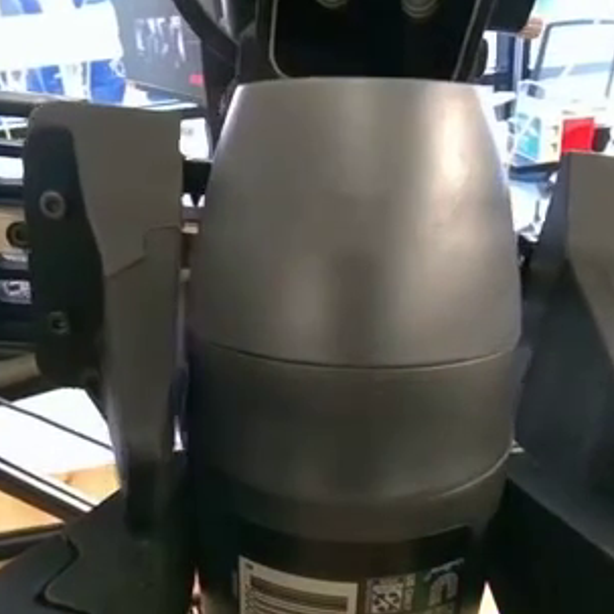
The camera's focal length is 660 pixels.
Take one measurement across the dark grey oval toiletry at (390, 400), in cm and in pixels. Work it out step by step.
Actual size ≈ 4.2 cm
Edges: (189, 400), (517, 400)
Apparent size = 517 - 189 = 328 px
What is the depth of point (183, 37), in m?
0.924
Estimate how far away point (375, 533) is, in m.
0.075
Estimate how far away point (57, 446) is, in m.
0.810
